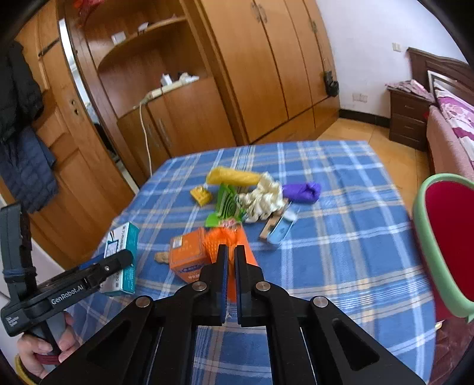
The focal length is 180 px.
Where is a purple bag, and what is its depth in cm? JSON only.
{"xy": [300, 193], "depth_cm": 25.0}
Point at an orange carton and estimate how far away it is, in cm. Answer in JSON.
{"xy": [188, 257], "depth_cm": 18.1}
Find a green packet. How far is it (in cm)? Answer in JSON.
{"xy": [227, 210], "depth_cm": 27.7}
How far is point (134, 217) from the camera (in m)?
0.354
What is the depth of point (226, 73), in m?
0.700
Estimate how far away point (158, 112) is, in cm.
72.2
